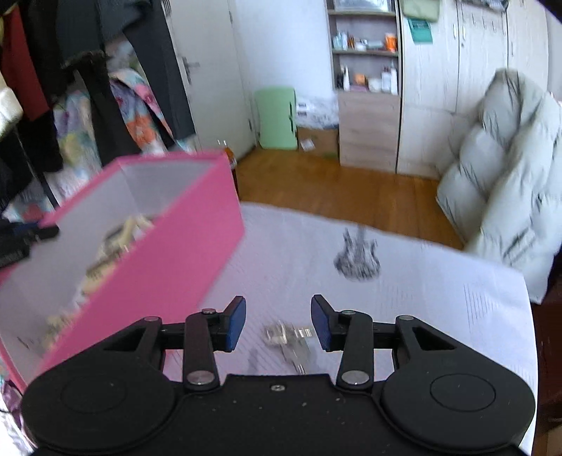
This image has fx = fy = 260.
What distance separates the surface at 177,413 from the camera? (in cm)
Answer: 4.4
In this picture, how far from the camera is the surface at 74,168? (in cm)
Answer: 61.7
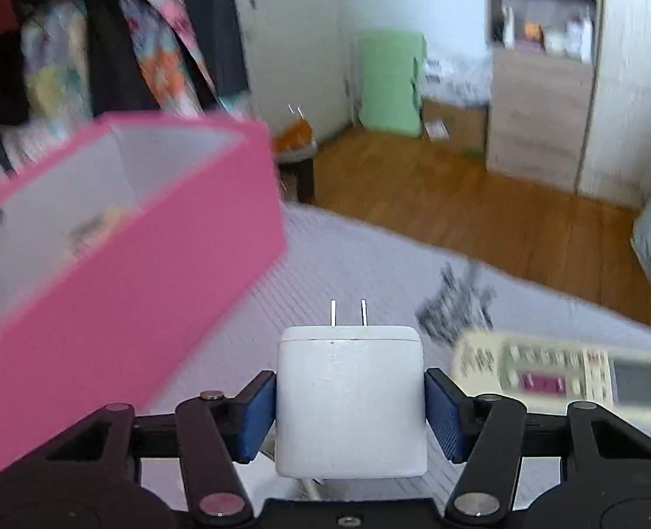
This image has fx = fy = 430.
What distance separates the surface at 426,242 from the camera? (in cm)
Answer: 154.5
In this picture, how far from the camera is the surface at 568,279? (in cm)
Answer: 131.2
